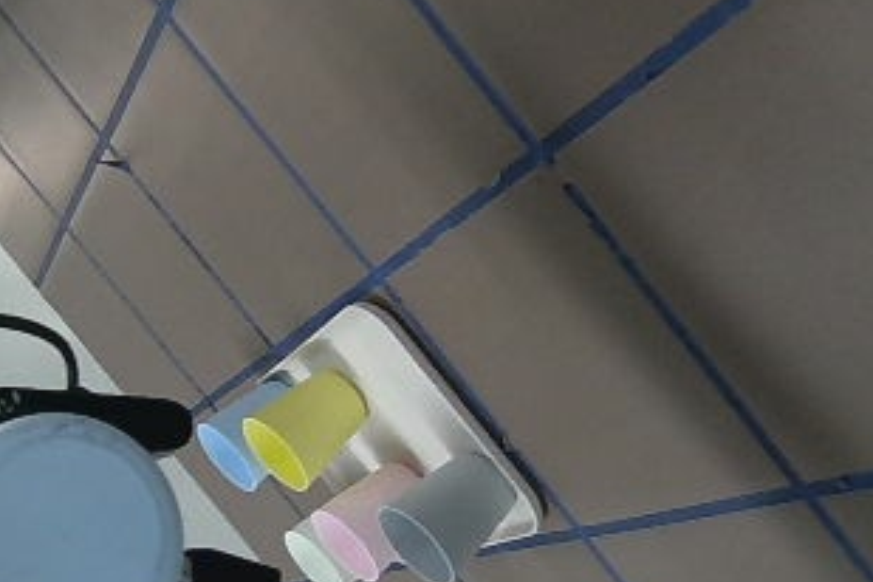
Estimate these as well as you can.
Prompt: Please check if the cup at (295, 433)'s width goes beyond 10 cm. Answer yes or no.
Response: no

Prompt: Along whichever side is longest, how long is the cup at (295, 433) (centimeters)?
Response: 10.0

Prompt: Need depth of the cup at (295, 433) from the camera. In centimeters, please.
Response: 104.9

